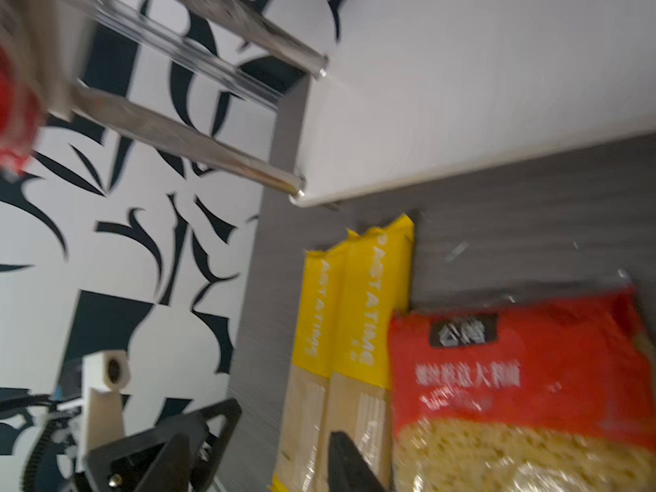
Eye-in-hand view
Query: Camera distance of point 566,222 (cm)? Return JSON.
Result: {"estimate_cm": 27.7}
Query: Distance of point 108,208 from the lens (cm)? Return JSON.
Result: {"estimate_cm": 56.3}
Query: How much farther off is point 52,154 than point 594,23 (cm)? Return JSON.
Result: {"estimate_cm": 27.8}
Query: From where the camera is, is point 366,284 the more distant one compared to point 28,9? Return JSON.
Result: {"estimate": true}
Query: what is distance of point 464,475 to the camera
[cm] Return JSON.
Result: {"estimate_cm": 24.1}
Query: Roughly how far is point 28,9 from point 594,23 in the actual scene (cm)? Return JSON.
Result: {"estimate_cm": 31.8}
